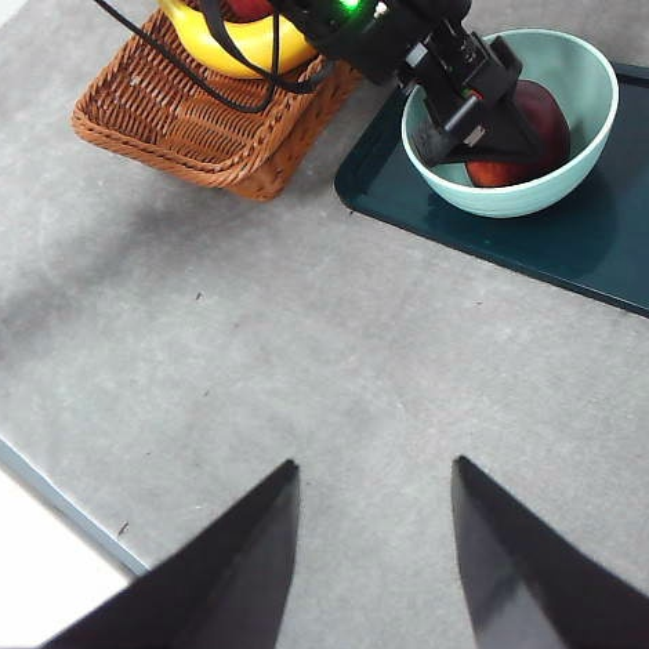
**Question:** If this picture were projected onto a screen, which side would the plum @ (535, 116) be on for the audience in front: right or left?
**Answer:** Right

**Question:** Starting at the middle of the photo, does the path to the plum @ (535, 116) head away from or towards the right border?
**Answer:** Towards

